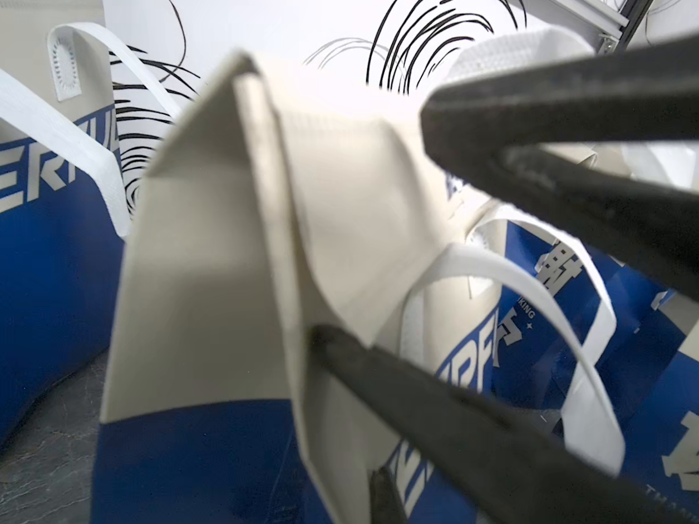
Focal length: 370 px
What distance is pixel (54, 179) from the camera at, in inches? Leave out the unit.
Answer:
8.8
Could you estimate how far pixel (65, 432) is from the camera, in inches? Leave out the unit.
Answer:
10.9
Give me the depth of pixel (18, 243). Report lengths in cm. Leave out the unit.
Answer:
21.1
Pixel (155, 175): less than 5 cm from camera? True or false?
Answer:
False
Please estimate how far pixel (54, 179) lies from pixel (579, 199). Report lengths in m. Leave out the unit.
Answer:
0.265
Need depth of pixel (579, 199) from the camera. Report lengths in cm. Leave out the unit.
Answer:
6.8
